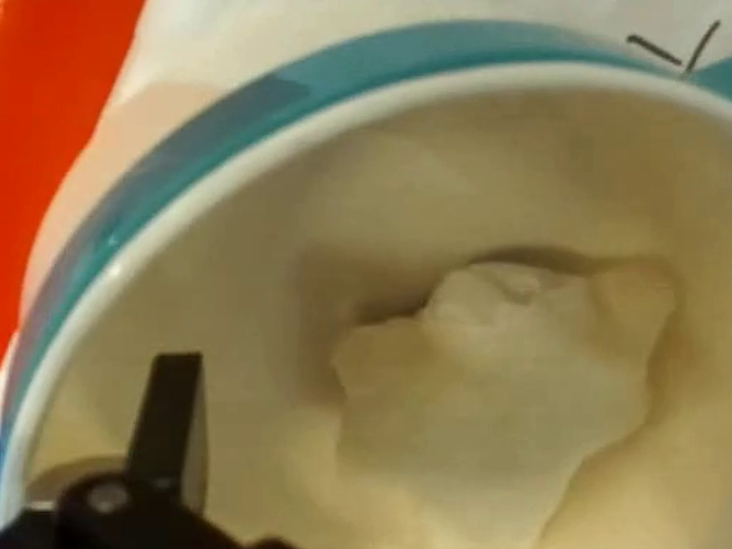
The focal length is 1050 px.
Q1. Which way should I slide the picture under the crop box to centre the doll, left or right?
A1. left

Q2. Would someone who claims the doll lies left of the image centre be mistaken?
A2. yes

